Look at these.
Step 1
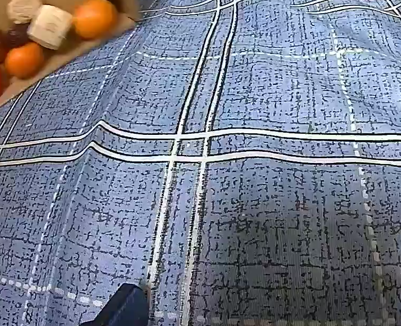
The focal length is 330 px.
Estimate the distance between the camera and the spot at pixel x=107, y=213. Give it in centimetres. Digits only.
14.5
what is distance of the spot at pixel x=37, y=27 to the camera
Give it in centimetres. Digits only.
21.3
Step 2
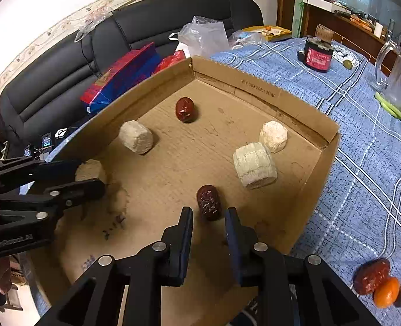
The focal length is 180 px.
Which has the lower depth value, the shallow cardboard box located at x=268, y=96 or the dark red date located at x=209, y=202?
dark red date
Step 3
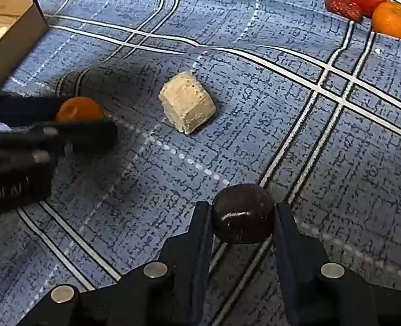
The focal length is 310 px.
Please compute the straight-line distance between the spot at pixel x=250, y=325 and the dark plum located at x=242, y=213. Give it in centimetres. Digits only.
5.2
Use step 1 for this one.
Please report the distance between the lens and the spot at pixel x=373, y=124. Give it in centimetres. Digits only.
14.1
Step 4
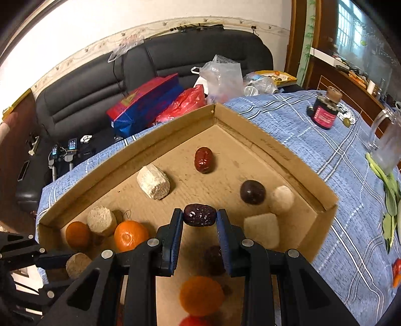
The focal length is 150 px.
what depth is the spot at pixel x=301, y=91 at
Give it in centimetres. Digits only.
31.9
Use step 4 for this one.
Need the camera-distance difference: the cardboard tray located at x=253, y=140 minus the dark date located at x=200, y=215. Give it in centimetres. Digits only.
6.4
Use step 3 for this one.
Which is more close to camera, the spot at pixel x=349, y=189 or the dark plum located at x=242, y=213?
dark plum located at x=242, y=213
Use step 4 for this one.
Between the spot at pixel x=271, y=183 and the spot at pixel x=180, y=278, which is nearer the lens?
spot at pixel x=180, y=278
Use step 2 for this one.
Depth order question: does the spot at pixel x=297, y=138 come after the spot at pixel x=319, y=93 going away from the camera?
No.
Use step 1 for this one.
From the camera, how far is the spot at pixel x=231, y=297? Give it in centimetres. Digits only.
10.9
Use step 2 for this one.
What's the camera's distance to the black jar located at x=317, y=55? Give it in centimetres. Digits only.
22.8
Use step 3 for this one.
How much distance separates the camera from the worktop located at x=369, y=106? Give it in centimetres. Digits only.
14.9
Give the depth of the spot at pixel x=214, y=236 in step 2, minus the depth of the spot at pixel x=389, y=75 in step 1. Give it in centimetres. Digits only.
-3.1
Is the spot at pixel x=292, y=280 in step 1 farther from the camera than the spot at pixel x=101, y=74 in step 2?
No.
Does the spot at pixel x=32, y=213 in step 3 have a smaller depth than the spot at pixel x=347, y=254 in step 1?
No.
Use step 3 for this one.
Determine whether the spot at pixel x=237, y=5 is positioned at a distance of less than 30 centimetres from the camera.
Yes.
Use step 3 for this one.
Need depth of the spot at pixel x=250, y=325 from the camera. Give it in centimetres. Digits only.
11.7
